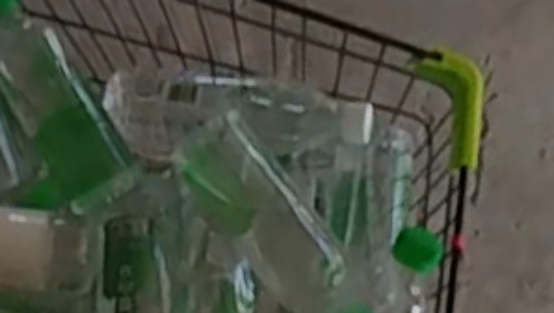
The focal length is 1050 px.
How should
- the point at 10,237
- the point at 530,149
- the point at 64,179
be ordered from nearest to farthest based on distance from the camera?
1. the point at 10,237
2. the point at 64,179
3. the point at 530,149

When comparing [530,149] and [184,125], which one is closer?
[184,125]

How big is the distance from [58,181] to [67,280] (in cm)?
12.3

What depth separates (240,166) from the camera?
0.848 metres

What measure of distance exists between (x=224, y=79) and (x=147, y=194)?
0.112 meters

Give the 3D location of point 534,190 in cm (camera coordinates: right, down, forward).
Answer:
(35.7, 4.7, 150.7)

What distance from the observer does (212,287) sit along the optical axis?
2.840ft

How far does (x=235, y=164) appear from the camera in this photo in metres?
0.847

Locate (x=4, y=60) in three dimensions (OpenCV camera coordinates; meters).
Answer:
(-0.229, -0.080, 0.866)

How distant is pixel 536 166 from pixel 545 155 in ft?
0.071

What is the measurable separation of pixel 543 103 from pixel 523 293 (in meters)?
0.287

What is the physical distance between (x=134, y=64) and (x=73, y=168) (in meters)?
0.104

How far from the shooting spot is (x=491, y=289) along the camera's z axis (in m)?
1.454

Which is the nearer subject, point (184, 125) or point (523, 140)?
point (184, 125)

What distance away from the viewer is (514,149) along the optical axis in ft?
5.037

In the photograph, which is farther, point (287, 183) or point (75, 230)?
point (287, 183)

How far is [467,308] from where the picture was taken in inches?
57.01

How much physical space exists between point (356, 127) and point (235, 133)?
0.096 metres

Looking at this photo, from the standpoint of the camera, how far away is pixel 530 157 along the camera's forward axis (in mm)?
1527

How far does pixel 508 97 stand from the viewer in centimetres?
155.9

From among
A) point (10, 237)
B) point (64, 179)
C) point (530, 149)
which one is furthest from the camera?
point (530, 149)

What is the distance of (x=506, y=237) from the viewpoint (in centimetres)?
149.1

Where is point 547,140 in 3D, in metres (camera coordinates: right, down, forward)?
(0.382, -0.023, 1.535)
